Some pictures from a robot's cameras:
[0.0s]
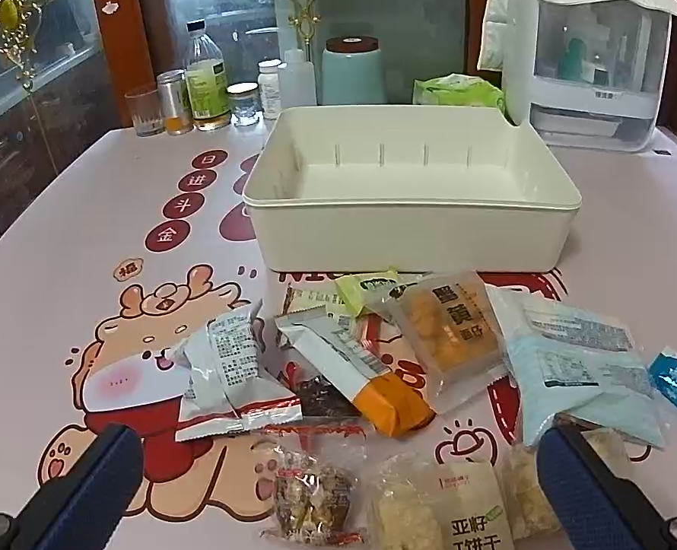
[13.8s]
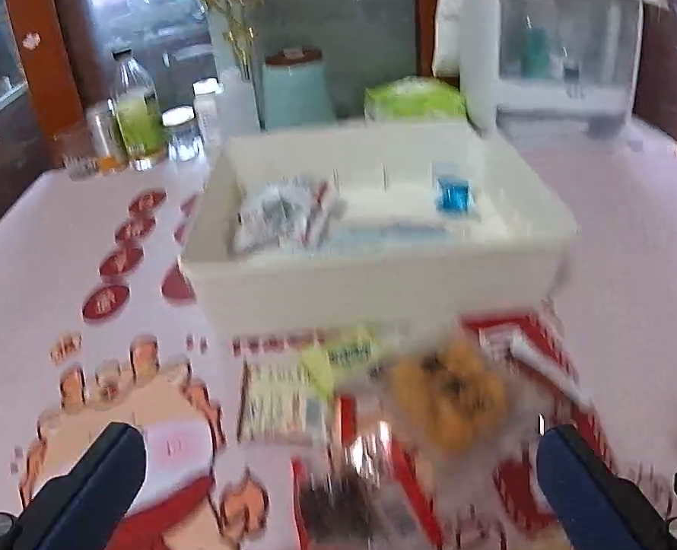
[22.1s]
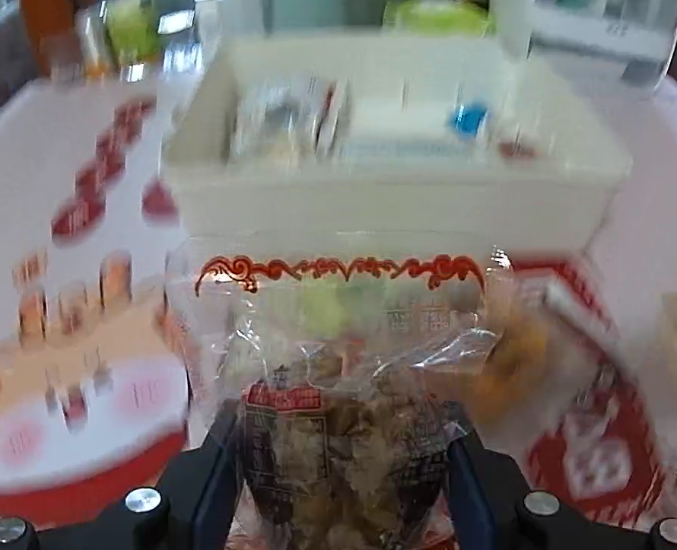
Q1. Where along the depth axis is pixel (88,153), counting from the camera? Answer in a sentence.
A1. Looking through the camera, pixel (88,153) is about 453 millimetres away.

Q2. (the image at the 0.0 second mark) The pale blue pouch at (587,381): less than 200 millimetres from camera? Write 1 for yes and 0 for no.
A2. 0

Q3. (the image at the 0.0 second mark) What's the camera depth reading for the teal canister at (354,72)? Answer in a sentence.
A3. The teal canister at (354,72) sits 703 millimetres from the camera.

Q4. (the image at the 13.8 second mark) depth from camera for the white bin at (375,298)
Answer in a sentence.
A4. The camera is separated from the white bin at (375,298) by 361 millimetres.

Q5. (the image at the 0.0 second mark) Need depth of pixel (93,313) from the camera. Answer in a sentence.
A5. Pixel (93,313) lies at roughly 433 millimetres from the camera.

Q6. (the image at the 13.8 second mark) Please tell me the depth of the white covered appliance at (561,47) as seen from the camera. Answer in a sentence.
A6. The white covered appliance at (561,47) is at a depth of 546 millimetres.

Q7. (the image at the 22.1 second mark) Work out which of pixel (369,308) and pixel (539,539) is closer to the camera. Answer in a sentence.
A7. Comparing how far pixel (369,308) and pixel (539,539) are from the camera, the nearer is pixel (539,539).

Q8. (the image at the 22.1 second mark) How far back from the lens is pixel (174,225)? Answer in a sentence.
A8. The distance between the camera and pixel (174,225) comes out to 364 millimetres.

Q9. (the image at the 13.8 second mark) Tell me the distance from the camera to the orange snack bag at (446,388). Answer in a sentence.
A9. The orange snack bag at (446,388) sits 288 millimetres from the camera.

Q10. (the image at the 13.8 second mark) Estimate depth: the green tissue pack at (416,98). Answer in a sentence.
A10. The distance from the camera to the green tissue pack at (416,98) is 649 millimetres.

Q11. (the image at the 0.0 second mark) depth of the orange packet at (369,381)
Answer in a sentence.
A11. The orange packet at (369,381) sits 312 millimetres from the camera.

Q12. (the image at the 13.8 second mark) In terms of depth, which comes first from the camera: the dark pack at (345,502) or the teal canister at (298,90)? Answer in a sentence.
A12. Between the dark pack at (345,502) and the teal canister at (298,90), the lens is nearest to the dark pack.

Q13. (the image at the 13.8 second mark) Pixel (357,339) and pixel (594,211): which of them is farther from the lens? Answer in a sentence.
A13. Looking at pixel (357,339) and pixel (594,211), the one further back is pixel (594,211).

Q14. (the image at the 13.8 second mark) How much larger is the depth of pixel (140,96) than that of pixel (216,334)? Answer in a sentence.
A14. The distance from the camera to pixel (140,96) exceeds that to pixel (216,334) by 256 millimetres.

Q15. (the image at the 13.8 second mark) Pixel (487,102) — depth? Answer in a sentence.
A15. The picture puts pixel (487,102) at a depth of 598 millimetres.

